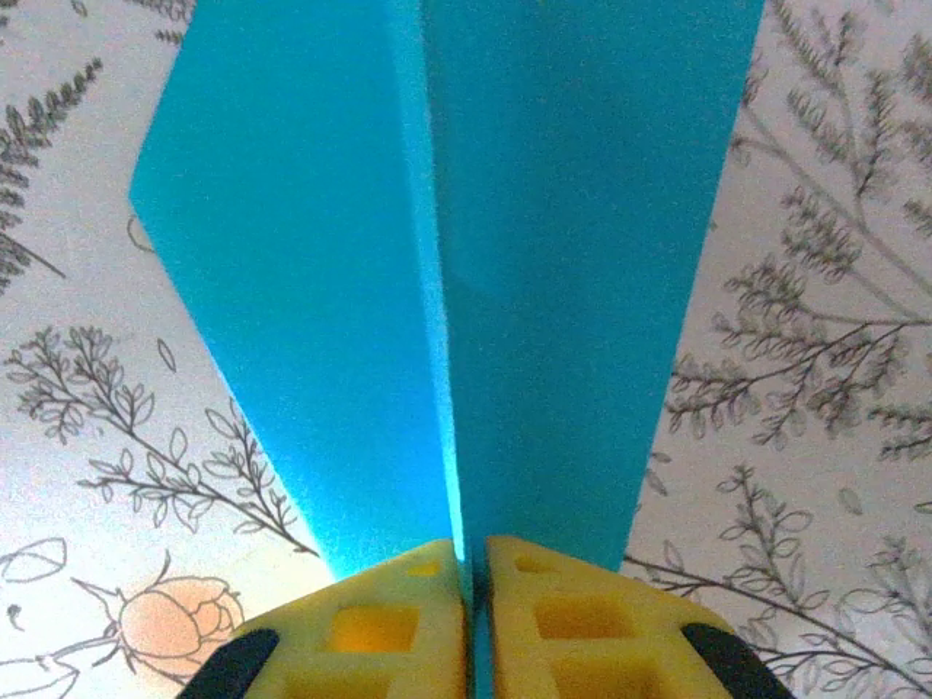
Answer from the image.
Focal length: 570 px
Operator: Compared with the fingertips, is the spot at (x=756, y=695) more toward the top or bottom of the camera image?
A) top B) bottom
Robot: B
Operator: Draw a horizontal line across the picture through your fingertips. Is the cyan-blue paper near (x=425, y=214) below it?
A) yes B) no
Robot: B
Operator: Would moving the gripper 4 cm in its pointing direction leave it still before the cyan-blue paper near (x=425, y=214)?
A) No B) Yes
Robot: A
